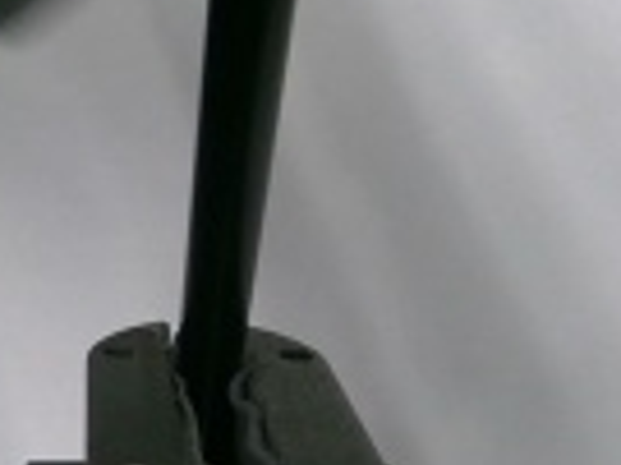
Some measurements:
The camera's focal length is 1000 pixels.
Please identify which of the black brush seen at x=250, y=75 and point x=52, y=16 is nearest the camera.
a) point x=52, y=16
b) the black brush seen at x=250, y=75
b

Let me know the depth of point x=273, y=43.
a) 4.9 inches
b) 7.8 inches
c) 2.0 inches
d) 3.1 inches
d

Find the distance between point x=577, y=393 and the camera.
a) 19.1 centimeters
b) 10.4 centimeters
a

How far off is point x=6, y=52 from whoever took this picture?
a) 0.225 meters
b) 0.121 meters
a

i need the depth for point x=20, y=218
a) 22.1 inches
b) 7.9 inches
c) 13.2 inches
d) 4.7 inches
b

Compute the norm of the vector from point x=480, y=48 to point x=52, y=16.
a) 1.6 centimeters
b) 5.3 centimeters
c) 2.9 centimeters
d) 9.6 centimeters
d

